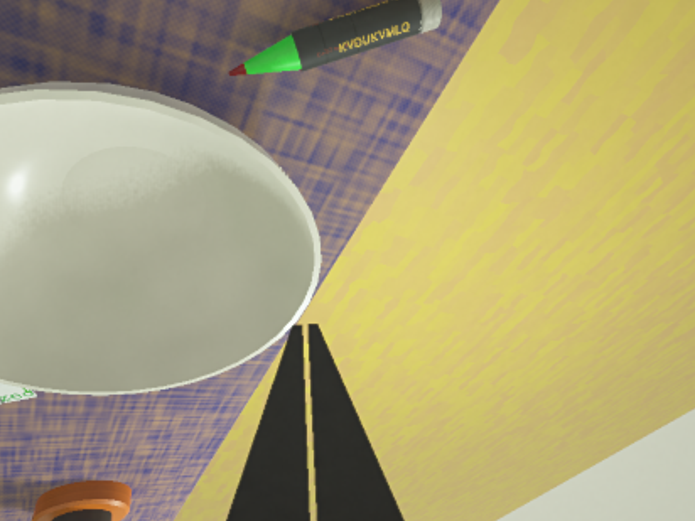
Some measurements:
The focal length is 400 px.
[request] What's the range from the camera to the marker at column 350, row 34?
[reply] 15.8 cm
[request] What's the range from the camera to the spot at column 186, row 515?
[reply] 242.7 cm
[request] What's the range from the camera to the bowl at column 76, row 240?
[reply] 20.5 cm
